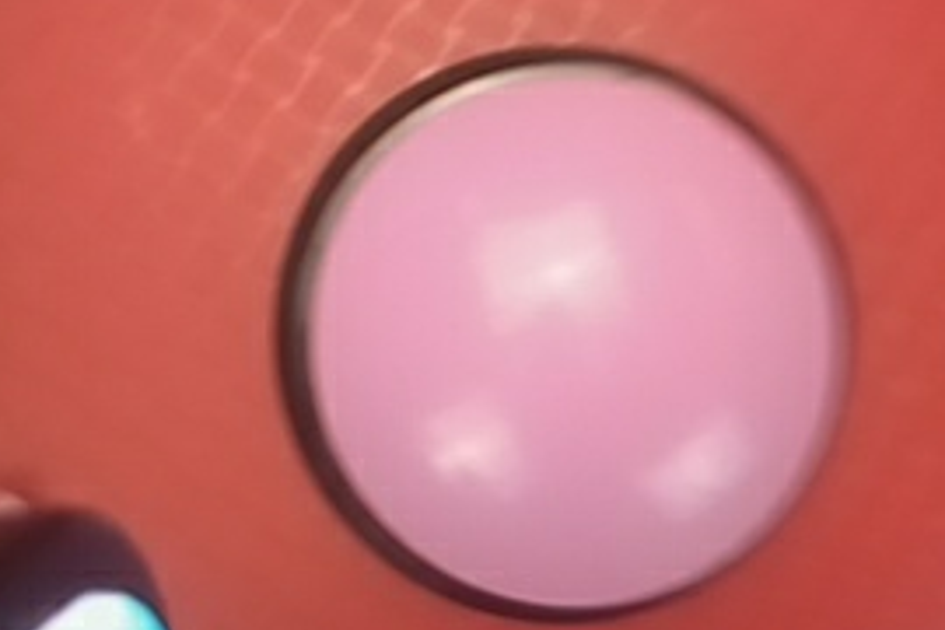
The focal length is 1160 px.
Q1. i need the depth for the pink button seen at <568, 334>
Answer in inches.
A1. 5.9

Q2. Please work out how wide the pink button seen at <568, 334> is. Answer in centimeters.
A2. 7.3

